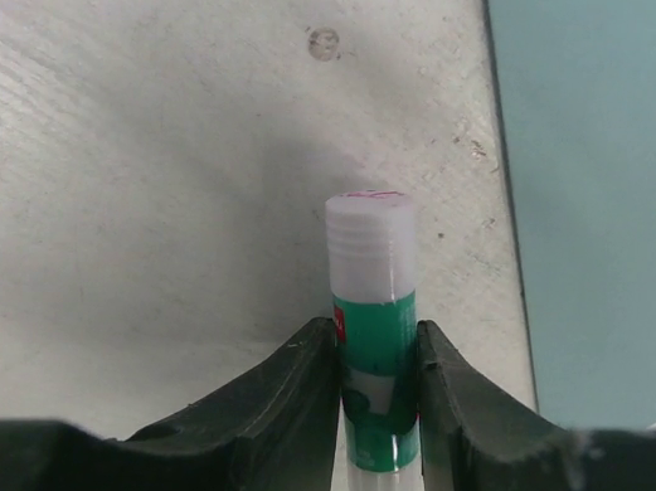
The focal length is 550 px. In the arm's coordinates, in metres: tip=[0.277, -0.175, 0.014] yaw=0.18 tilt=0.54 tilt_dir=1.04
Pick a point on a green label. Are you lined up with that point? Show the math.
Green label: at (372, 325)
Going straight down, the gripper lands at: (373, 330)
Error right in the image ≈ -0.007 m
Error up in the image ≈ 0.017 m
Image right, in the arm's axes = (cos(yaw), sin(yaw)) = (cos(0.18), sin(0.18)) = (0.984, 0.179)
Image up, in the arm's axes = (-sin(yaw), cos(yaw)) = (-0.179, 0.984)
Move = error right × image right + error up × image up = -0.007 × (0.984, 0.179) + 0.017 × (-0.179, 0.984) = (-0.010, 0.015) m
New position = tip + move = (0.277, -0.175) + (-0.010, 0.015) = (0.267, -0.160) m
Length of the move = √((-0.010)² + 0.015²) = 0.018 m
Lined up (within 0.02 m)? 0.018 < 0.02, so yes
